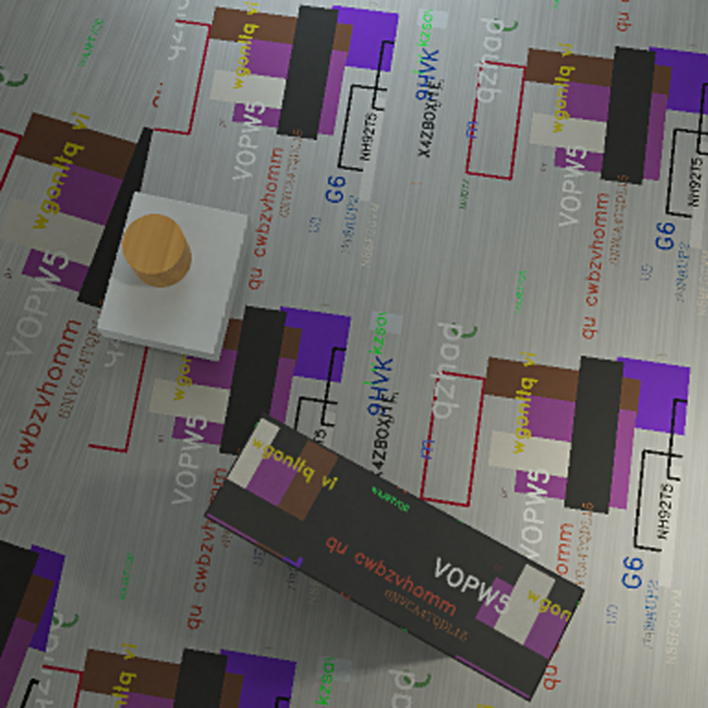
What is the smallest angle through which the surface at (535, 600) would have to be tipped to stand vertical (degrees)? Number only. 90
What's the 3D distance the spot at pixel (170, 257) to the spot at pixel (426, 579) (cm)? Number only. 23
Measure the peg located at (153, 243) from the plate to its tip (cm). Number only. 2
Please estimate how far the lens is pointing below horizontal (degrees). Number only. 78
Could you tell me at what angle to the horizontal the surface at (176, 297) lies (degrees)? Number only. 0
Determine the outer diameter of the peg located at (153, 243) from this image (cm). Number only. 3
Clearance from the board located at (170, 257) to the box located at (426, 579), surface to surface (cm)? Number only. 6
